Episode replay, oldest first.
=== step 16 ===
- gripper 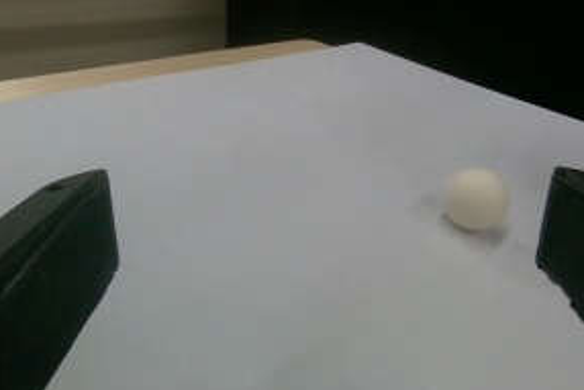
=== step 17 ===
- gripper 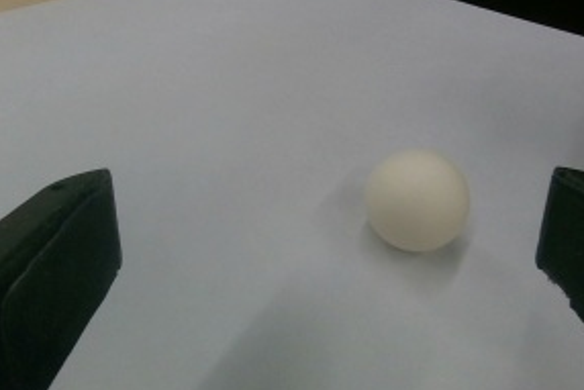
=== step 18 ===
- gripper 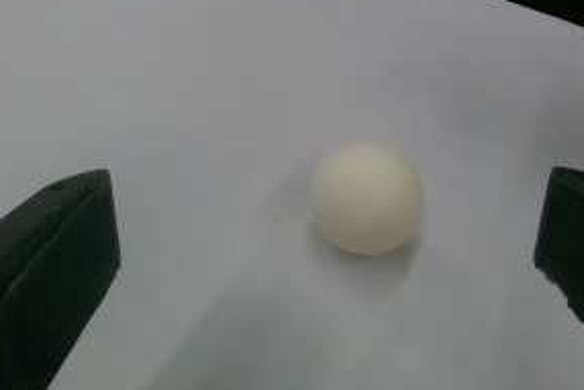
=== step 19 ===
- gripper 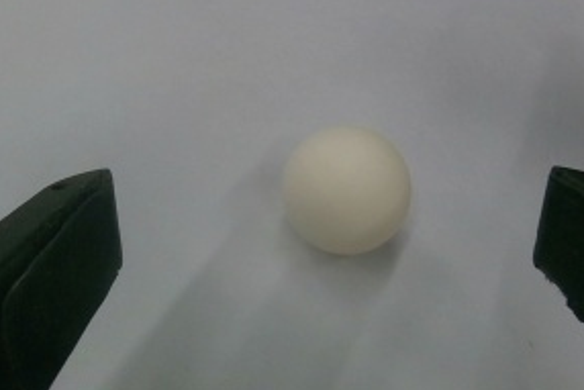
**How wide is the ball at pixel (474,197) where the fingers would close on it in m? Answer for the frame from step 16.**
0.036 metres

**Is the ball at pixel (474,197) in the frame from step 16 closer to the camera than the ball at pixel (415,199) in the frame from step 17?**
Nope

